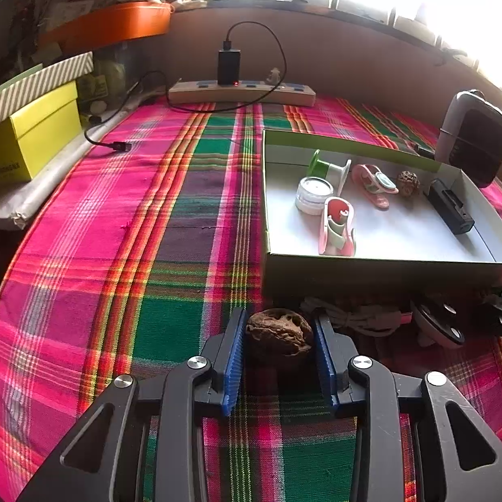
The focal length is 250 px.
> Before grasping, the arm should get the shallow white box at pixel (407, 251) into the image centre. Should the camera yaw right or left?
right
> In a y-up frame laid over the photo, is the y component of the offset vector from the walnut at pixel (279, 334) toward the white jar negative or positive?
positive
